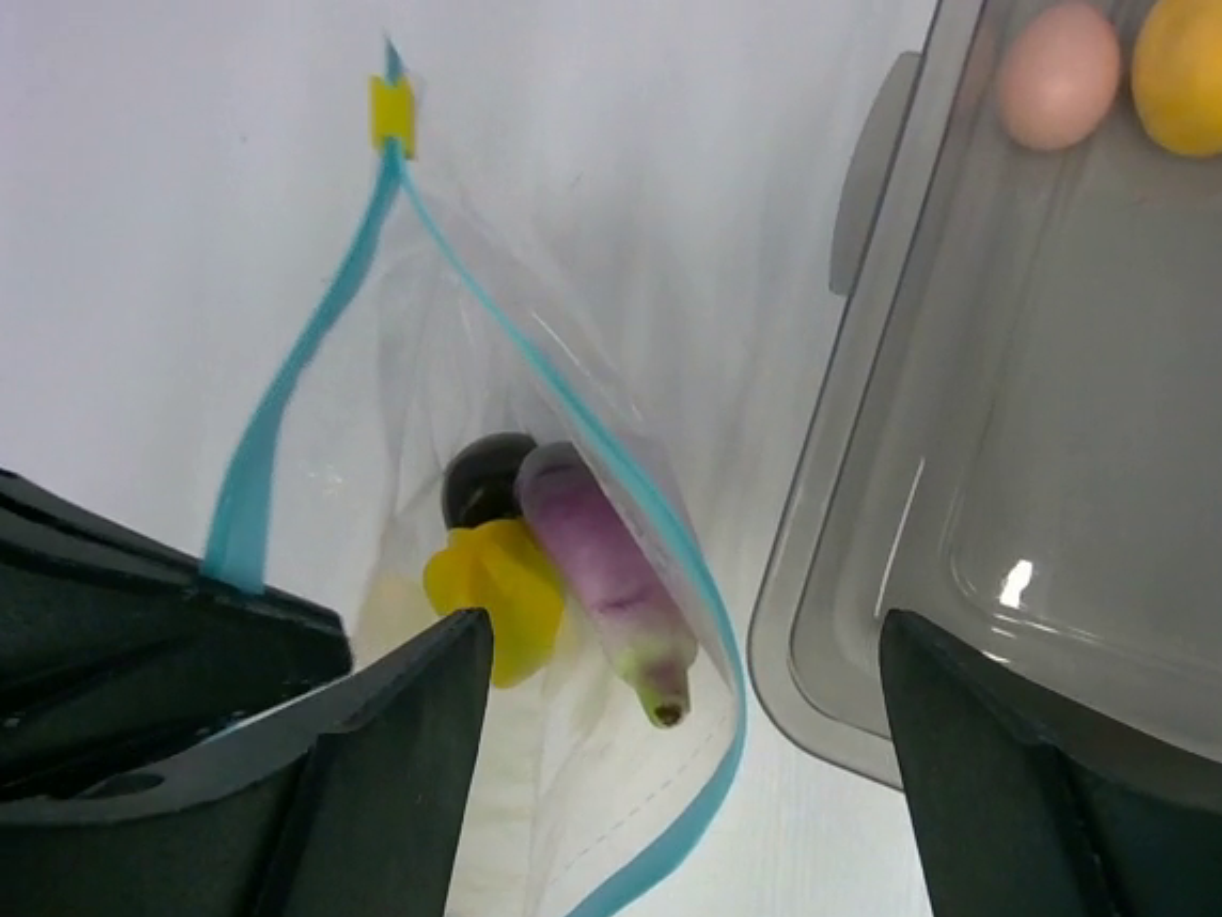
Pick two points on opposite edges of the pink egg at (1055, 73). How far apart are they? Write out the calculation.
True size ≈ 4.7 cm
Edges: (1018, 36), (1101, 120)
Size in the image = √((1101 − 1018)² + (120 − 36)²) = 118 px
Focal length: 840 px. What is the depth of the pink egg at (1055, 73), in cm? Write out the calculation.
Depth = focal length × true size ÷ size in the image = 840 × 4.7 ÷ 118 = 33.5 cm
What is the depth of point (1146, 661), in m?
0.356
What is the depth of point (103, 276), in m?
0.522
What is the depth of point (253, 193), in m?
0.489
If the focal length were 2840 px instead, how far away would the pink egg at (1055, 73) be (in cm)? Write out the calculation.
Depth = focal length × true size ÷ size in the image = 2840 × 4.7 ÷ 118 = 113.1 cm
